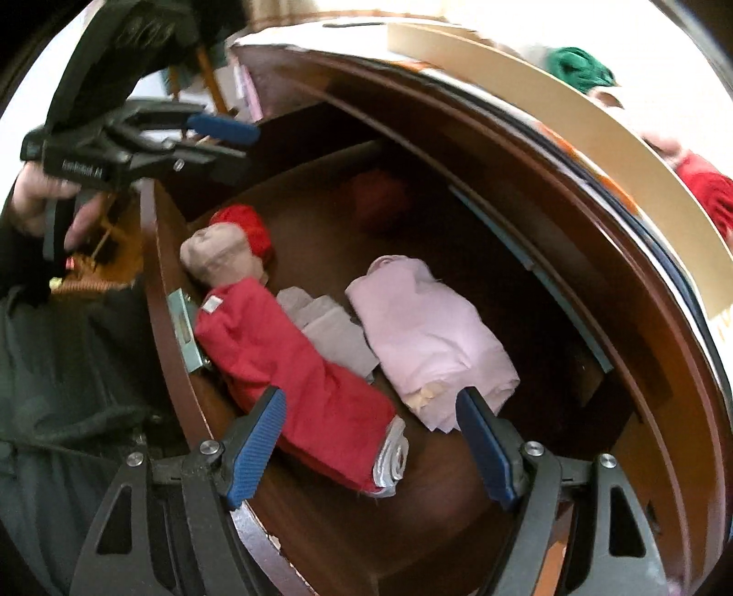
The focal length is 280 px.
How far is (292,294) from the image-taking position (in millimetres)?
205

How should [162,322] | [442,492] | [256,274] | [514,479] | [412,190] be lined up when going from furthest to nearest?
[412,190], [256,274], [442,492], [162,322], [514,479]

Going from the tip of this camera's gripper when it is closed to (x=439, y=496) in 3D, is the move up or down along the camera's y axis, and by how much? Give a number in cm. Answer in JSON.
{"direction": "down", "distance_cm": 9.0}

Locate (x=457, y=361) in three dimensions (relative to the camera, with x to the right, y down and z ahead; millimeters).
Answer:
(60, 31, 183)

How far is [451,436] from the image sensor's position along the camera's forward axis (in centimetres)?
17.9

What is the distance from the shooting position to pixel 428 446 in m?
0.177

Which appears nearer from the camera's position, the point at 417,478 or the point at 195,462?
the point at 195,462

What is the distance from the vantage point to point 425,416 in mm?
177

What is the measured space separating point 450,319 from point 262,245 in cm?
16.0

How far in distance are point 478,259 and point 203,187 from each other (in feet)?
0.932

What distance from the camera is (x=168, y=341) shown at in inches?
4.72

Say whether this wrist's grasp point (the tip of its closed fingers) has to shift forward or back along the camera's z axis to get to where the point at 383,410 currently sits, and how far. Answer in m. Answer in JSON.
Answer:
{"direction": "forward", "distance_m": 0.034}

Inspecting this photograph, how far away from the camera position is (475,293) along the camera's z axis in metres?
0.221

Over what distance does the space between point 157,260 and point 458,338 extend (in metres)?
0.210

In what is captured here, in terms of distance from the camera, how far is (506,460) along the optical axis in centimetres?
6.6

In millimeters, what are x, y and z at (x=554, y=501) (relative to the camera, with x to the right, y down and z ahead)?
(46, 47, 47)

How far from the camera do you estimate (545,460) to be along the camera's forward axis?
0.062 m

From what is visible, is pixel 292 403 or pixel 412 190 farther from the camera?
pixel 412 190

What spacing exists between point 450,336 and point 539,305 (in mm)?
97

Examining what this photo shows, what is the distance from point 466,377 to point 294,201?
0.228 meters

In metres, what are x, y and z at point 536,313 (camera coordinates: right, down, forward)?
(0.143, -0.002, 0.211)

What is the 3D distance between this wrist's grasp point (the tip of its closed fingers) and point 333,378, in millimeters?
37

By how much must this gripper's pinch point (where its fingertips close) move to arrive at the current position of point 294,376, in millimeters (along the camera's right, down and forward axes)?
(-41, -4, 15)

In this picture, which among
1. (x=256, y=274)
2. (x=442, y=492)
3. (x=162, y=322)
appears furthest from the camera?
(x=256, y=274)

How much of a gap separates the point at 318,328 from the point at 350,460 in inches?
3.62

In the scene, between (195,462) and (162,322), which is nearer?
(195,462)

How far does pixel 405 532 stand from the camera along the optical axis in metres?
0.152
